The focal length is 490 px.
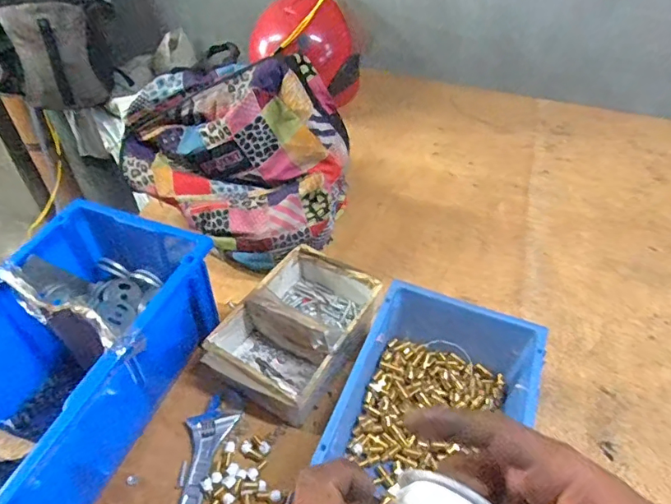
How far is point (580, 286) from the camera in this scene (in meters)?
0.80

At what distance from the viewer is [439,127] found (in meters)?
1.10

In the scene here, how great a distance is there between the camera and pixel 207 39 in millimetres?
1384

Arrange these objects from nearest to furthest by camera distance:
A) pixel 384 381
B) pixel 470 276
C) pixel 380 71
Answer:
pixel 384 381
pixel 470 276
pixel 380 71

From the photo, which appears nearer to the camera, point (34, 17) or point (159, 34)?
point (34, 17)

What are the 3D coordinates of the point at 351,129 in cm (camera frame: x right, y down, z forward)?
(3.6, -27.0, 109.0)

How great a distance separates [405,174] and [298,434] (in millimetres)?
592

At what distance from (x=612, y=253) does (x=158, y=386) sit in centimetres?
77.0

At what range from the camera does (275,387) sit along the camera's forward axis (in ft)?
1.89

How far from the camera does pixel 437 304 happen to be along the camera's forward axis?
0.63 meters

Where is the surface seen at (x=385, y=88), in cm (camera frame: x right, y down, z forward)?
(12.8, -42.0, 127.2)

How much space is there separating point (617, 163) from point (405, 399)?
788 millimetres

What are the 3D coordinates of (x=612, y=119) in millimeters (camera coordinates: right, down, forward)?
(661, -315, 1173)

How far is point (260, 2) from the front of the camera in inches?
51.18

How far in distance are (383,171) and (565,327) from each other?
46.7 cm

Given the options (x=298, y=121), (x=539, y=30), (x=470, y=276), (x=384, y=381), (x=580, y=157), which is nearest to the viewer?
(x=384, y=381)

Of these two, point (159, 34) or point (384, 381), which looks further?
point (159, 34)

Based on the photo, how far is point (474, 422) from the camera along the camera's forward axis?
230mm

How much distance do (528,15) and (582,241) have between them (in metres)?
0.61

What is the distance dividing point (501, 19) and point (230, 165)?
0.84 metres

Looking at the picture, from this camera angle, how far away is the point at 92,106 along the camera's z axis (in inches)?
51.14

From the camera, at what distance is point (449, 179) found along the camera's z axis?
0.98 m

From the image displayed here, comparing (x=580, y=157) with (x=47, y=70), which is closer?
(x=580, y=157)
